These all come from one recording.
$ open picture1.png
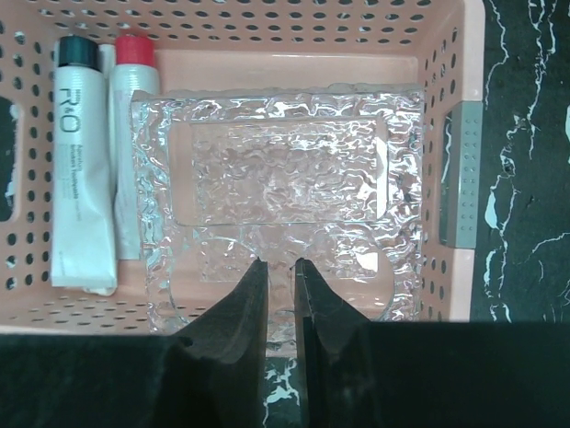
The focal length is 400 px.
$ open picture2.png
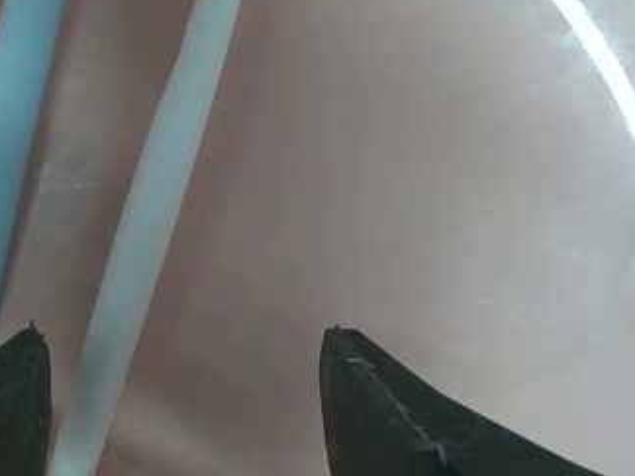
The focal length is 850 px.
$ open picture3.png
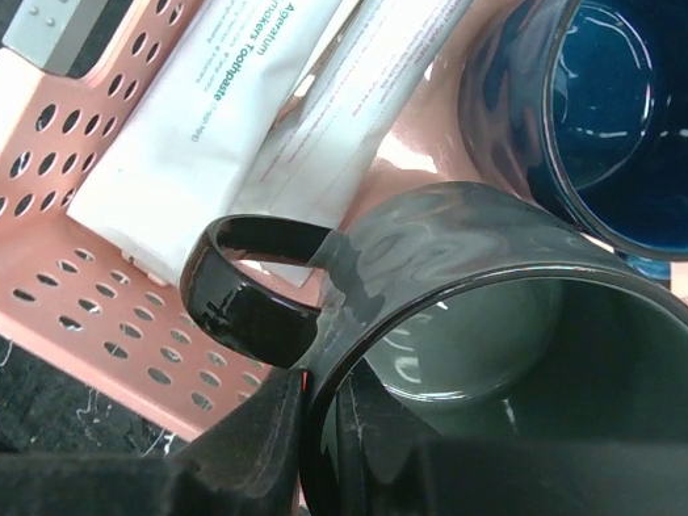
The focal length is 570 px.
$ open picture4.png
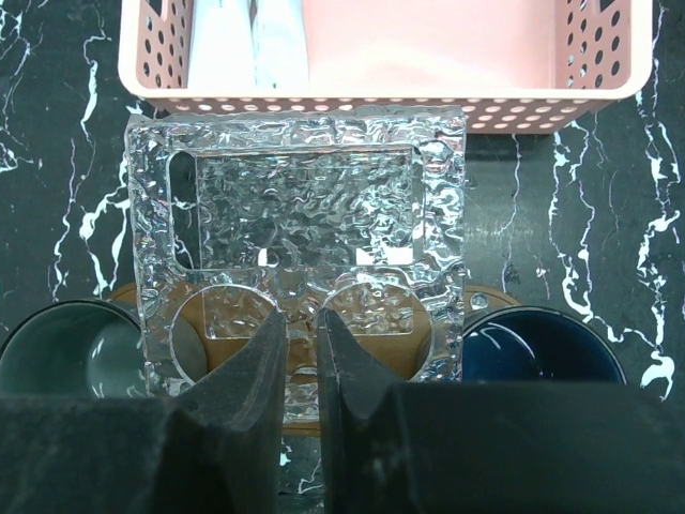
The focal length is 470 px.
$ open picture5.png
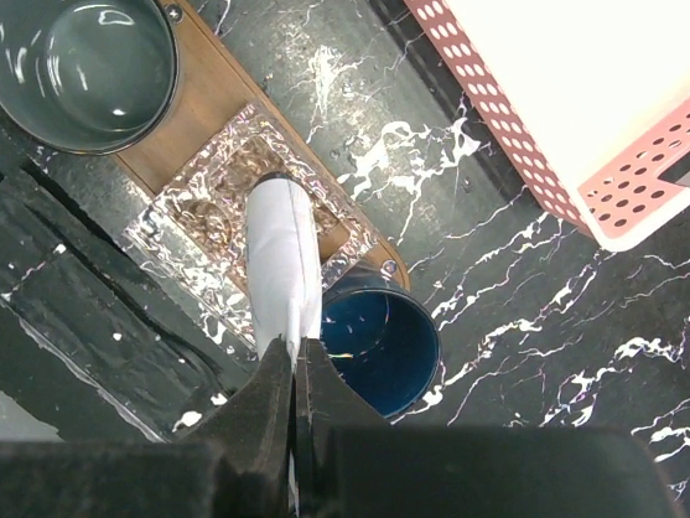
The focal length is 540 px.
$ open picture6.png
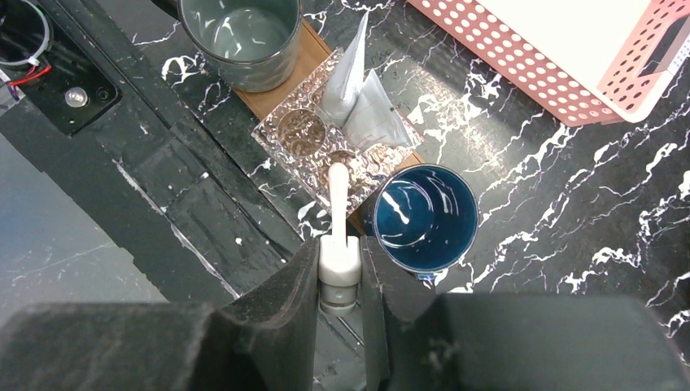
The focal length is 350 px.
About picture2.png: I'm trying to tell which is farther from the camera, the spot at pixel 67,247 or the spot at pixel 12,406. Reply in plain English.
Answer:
Looks like the spot at pixel 67,247.
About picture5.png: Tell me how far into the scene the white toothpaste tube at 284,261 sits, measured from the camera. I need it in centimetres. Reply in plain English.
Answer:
Looks like 17.3 centimetres.
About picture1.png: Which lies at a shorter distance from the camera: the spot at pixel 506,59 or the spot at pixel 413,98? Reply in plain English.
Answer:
Looks like the spot at pixel 413,98.
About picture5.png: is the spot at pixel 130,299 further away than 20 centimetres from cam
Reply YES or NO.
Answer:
YES.
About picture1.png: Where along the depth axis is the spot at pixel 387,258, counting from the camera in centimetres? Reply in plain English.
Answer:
About 15.0 centimetres.
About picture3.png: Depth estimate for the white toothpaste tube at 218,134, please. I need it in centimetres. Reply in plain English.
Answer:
Its depth is about 18.6 centimetres.
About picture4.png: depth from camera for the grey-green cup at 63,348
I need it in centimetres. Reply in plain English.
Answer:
About 26.0 centimetres from the camera.
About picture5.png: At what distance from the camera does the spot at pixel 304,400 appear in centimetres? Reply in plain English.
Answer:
Its depth is about 9.5 centimetres.
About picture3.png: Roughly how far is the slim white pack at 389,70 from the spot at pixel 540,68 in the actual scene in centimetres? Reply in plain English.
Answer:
Best guess: 6.4 centimetres.
